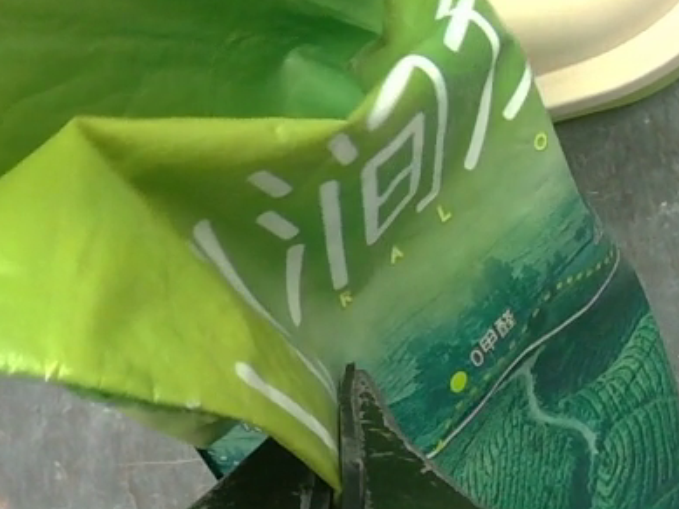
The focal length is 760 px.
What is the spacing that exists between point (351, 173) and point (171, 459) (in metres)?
0.337

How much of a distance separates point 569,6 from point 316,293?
0.136 meters

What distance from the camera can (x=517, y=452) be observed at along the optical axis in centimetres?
18.3

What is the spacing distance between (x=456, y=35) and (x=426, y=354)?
2.55 inches

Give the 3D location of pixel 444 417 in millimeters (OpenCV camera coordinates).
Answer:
(23, 36, 166)

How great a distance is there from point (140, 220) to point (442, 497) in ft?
0.154

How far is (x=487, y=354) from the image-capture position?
0.174 m

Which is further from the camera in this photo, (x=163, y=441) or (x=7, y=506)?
(x=7, y=506)

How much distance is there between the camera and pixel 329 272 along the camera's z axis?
0.129 meters

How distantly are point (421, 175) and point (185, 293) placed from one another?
0.068 meters

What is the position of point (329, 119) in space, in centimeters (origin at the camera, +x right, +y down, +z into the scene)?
(-0.2, -2.1, 12.2)

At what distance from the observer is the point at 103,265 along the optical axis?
0.262 feet

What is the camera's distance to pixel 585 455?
7.71 inches

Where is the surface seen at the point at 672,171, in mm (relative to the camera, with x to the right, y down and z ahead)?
(128, -32, 288)

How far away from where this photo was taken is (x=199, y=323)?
0.088 m

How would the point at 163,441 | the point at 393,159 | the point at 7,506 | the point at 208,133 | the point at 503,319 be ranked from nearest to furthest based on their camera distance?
the point at 208,133 → the point at 393,159 → the point at 503,319 → the point at 163,441 → the point at 7,506

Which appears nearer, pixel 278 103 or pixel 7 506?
pixel 278 103

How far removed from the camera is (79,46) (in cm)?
9.4

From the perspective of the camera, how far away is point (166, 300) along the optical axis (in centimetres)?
8.6

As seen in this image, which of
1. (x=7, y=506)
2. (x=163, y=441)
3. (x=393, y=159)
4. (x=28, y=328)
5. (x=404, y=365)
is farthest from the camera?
(x=7, y=506)

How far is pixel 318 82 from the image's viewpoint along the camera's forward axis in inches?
4.83

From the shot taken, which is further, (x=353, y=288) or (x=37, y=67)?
(x=353, y=288)

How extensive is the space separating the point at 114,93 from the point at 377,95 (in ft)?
0.153
